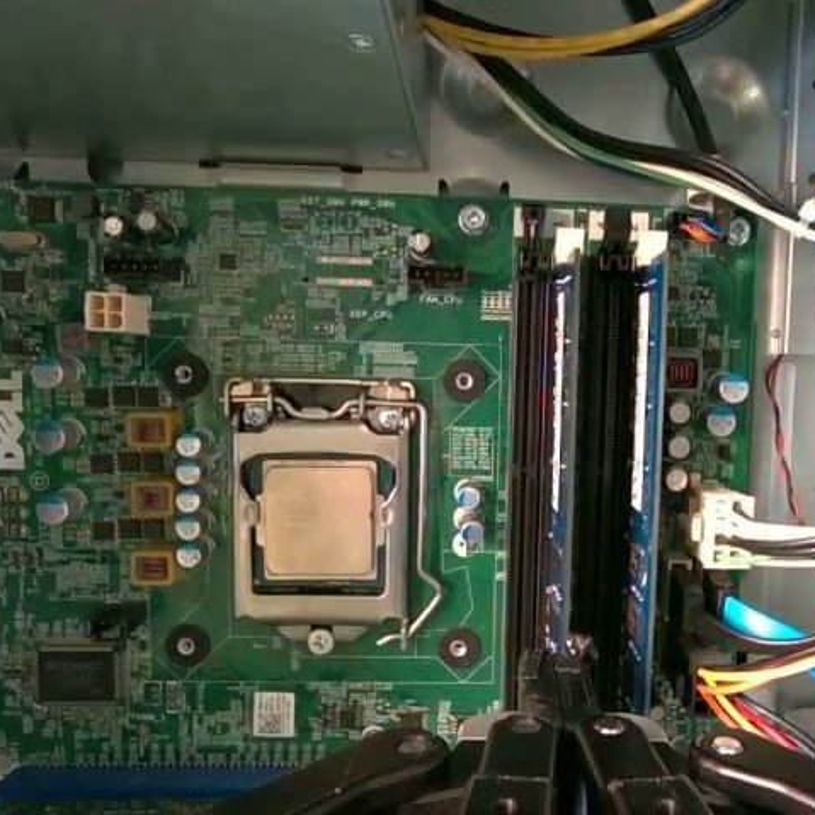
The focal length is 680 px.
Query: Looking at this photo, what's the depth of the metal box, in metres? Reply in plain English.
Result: 0.129 meters from the camera.
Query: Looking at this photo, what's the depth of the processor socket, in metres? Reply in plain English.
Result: 0.180 meters from the camera.
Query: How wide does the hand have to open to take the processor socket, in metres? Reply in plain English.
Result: I'd estimate 0.030 meters.
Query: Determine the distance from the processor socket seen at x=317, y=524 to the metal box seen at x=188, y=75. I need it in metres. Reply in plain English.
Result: The distance is about 0.109 meters.
